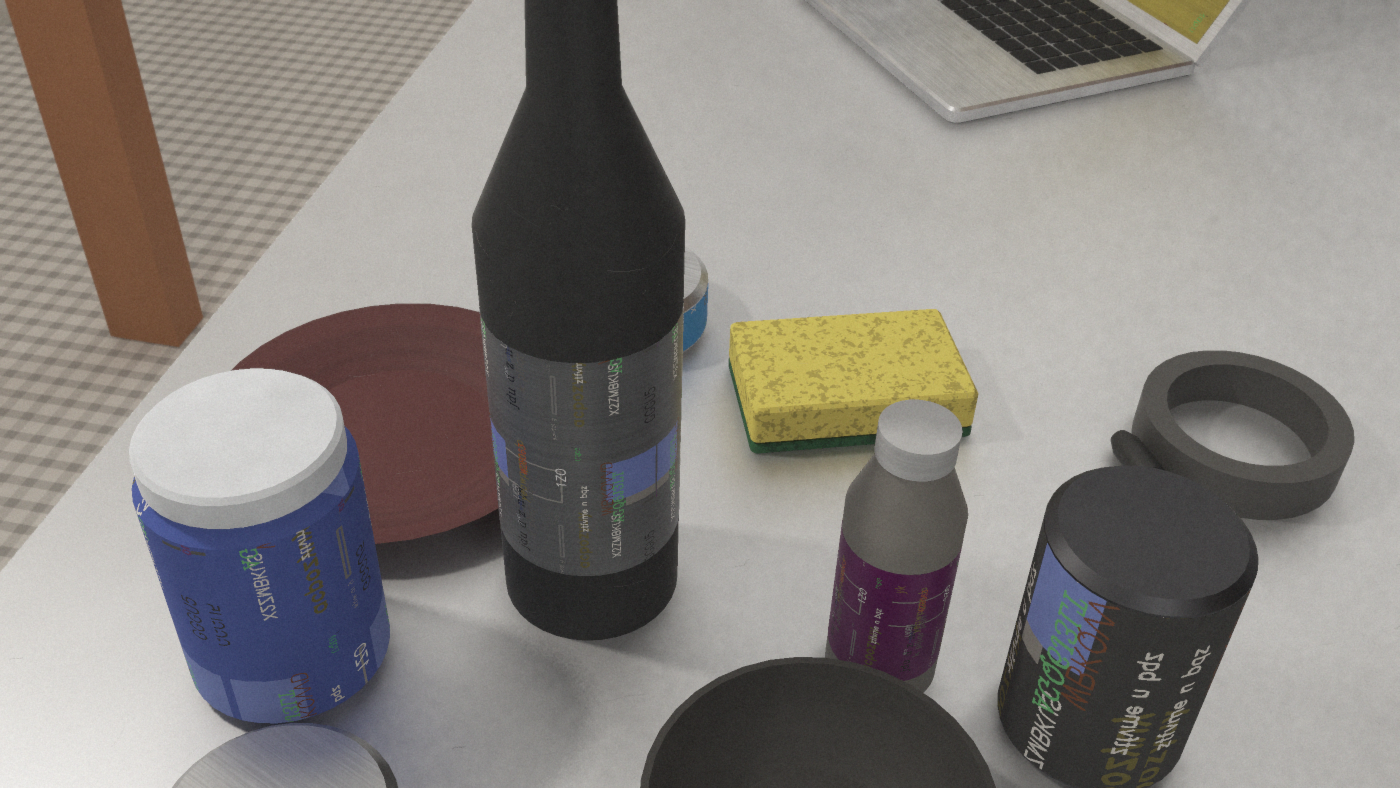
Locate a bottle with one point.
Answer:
(900,546)

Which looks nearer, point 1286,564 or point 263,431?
point 263,431

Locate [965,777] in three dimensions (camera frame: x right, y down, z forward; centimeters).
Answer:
(9.7, 14.0, 49.6)

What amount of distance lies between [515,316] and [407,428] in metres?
0.216

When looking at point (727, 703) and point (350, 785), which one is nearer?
point (350, 785)

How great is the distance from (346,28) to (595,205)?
2.677 m

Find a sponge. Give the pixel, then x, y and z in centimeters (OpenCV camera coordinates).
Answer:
[842,376], at (7.0, -0.9, 67.2)

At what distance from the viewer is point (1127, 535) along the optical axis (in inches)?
18.80

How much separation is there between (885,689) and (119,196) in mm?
1680

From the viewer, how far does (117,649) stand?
1.856 feet

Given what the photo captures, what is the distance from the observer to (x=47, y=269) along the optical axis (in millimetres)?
2213

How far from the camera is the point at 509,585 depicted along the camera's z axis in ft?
1.923

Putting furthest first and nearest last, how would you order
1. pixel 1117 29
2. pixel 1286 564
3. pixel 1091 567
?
pixel 1117 29, pixel 1286 564, pixel 1091 567

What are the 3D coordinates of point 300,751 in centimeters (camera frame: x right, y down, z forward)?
(-14.3, 12.8, 48.8)

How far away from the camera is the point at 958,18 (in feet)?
3.393

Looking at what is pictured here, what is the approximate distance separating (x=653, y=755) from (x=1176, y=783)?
8.13 inches

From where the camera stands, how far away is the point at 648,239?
0.463 m

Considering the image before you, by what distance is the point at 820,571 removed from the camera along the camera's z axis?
24.00 inches

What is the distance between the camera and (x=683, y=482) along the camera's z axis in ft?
2.138
